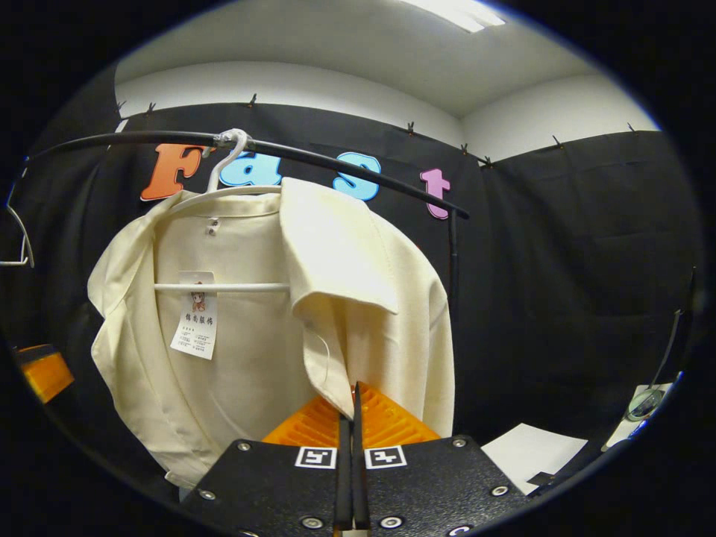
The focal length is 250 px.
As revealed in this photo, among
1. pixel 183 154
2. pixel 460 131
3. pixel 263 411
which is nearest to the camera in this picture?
pixel 263 411

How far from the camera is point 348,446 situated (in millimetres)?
74

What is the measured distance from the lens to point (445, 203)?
17.21 inches

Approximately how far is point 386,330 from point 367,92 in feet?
7.50

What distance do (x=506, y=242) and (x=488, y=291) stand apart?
33.0 centimetres

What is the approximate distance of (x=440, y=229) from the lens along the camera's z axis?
107.8 cm

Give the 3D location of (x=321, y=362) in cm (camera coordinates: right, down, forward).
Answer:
(-2.1, 6.2, 12.8)

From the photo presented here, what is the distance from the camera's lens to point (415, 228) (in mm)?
1022

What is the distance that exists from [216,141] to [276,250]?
172 millimetres

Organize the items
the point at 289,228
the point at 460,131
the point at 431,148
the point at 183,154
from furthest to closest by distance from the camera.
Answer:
the point at 460,131 → the point at 431,148 → the point at 183,154 → the point at 289,228

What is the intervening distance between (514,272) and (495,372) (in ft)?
2.08

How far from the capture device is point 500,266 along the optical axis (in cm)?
117.0

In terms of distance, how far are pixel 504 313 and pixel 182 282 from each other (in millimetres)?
1362

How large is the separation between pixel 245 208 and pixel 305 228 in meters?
0.11

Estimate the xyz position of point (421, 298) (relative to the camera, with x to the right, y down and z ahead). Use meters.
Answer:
(0.050, 0.027, 0.184)

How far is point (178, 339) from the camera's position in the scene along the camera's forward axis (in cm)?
19.9

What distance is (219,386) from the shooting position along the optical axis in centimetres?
19.8

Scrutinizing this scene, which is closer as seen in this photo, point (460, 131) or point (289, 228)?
point (289, 228)

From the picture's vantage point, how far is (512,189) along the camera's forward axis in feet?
3.70

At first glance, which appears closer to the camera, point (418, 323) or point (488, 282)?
point (418, 323)

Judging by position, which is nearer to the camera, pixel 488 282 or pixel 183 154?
pixel 183 154

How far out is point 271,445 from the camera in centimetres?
6.5

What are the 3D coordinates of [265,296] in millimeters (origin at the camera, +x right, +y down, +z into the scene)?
(-88, 30, 214)
